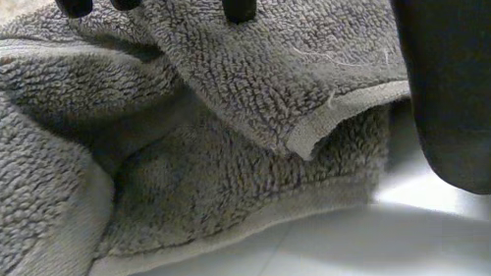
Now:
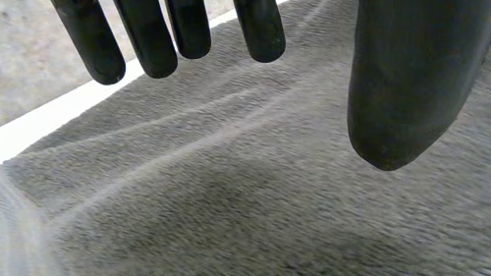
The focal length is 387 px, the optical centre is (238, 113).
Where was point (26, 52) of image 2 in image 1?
[10, 7]
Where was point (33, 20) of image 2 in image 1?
out of view
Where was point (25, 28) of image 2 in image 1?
out of view
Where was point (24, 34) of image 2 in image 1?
out of view
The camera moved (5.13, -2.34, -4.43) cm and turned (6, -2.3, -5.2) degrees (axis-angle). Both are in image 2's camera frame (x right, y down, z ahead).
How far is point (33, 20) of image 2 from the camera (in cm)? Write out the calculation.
Same point in image 1: out of view, so can't triangulate
Depth ≈ 62.6 cm
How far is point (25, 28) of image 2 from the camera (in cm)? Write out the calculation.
Same point in image 1: out of view, so can't triangulate
Depth ≈ 61.8 cm
